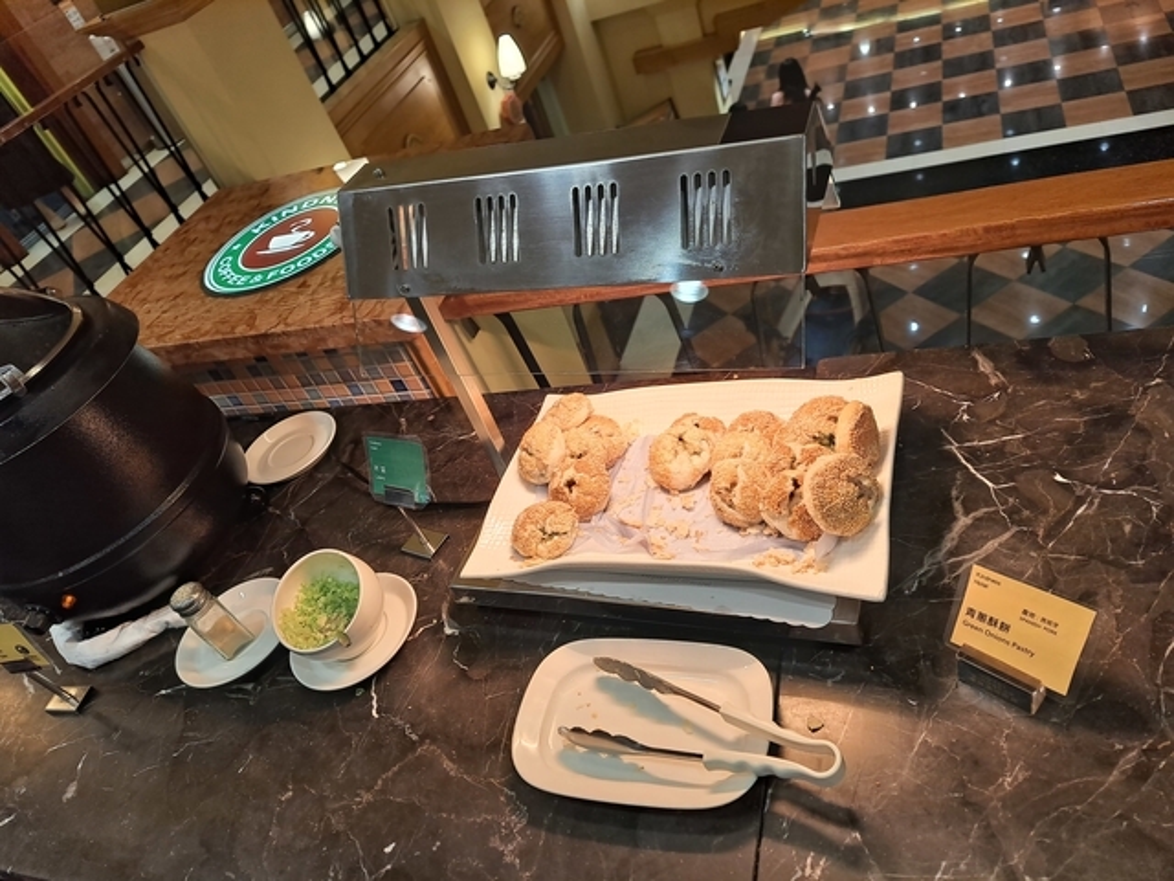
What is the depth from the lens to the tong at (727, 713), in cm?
68.2
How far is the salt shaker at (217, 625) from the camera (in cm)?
93.9
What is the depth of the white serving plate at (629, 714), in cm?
73.1
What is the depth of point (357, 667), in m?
0.908
